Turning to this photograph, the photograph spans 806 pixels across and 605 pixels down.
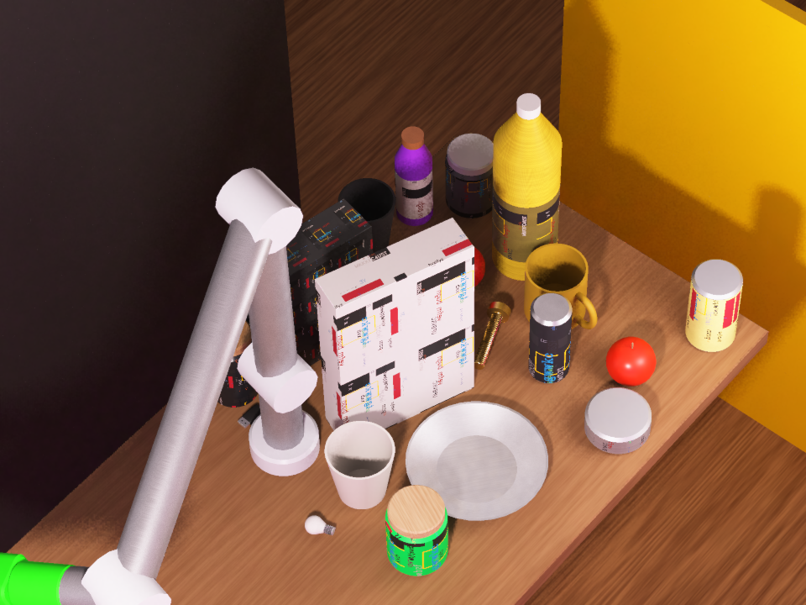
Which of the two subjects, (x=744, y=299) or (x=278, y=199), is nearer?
(x=278, y=199)

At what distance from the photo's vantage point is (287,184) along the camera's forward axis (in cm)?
399.6

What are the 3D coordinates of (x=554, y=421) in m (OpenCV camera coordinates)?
(0.195, 0.153, 3.302)

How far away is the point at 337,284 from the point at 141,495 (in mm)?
414

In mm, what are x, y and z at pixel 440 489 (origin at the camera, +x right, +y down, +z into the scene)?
(47, 236, 3235)

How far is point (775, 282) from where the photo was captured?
3.774 m

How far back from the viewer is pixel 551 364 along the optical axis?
329.8cm

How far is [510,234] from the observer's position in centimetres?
337.0

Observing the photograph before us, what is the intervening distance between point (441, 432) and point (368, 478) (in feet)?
0.549

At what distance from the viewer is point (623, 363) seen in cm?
329.0

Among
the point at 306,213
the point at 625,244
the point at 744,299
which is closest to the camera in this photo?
the point at 625,244

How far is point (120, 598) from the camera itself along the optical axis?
274.8cm

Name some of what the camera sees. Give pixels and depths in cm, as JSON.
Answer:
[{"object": "bottle", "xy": [413, 179], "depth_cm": 342.1}, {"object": "plate", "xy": [478, 460], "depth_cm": 326.4}]

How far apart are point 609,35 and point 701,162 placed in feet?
0.753

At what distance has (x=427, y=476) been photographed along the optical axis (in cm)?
324.4

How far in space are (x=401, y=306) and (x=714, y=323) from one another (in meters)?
0.450

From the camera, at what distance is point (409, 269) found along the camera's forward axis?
3080 mm

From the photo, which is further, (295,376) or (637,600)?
(637,600)
